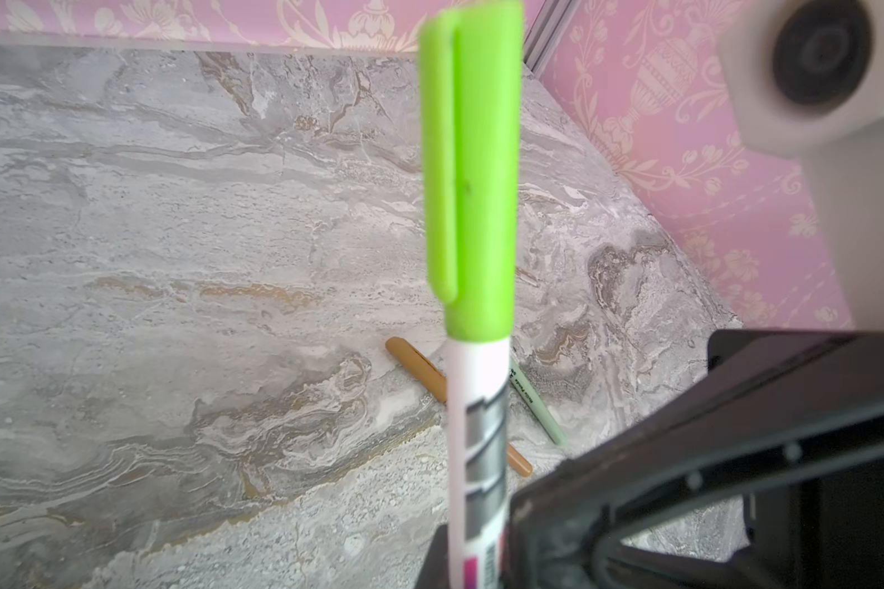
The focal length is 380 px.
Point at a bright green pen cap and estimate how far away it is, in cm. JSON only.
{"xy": [473, 38], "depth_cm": 4.3}
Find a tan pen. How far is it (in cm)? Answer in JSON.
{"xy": [410, 358], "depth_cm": 27.1}
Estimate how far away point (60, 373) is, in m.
0.191
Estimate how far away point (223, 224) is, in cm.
26.7
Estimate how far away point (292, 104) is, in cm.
35.0
